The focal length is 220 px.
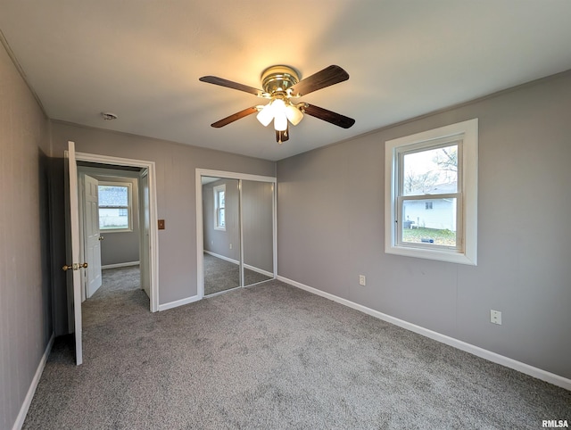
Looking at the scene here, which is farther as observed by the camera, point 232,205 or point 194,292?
point 232,205

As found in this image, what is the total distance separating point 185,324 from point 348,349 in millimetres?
1894

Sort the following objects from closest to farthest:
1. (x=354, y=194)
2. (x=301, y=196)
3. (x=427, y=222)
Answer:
1. (x=427, y=222)
2. (x=354, y=194)
3. (x=301, y=196)

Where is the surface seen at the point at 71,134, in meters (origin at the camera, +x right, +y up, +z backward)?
(-2.40, 0.91, -2.53)

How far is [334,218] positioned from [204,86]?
232cm

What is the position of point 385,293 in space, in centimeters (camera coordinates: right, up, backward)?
(124, -97, -277)

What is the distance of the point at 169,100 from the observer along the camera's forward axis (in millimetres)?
2035

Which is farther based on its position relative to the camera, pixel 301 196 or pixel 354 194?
pixel 301 196

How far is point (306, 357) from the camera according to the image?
2.09 m

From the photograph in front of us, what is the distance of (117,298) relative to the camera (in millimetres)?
3545

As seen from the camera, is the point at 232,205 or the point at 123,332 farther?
the point at 232,205

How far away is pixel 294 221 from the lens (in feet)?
13.2

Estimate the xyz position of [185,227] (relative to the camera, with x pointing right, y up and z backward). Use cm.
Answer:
(-148, -19, -331)

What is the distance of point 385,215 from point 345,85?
1.57 meters

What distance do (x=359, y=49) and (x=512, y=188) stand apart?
5.72 feet

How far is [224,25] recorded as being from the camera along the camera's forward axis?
1.24m

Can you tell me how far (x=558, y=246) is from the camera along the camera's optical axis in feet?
5.65

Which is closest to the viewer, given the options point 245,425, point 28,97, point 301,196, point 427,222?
point 245,425

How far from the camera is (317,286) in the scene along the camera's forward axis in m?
3.64

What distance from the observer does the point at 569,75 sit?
5.44 ft

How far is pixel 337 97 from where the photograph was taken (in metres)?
2.00

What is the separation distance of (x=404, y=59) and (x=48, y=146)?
3.45 meters

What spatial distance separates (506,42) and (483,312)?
83.5 inches
